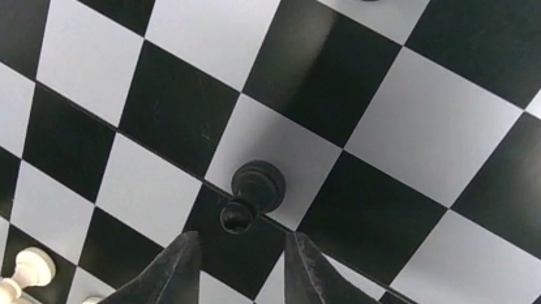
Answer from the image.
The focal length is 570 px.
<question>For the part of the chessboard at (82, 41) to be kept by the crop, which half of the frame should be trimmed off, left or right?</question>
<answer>right</answer>
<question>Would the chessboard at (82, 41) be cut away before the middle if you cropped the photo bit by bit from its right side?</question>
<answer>no</answer>
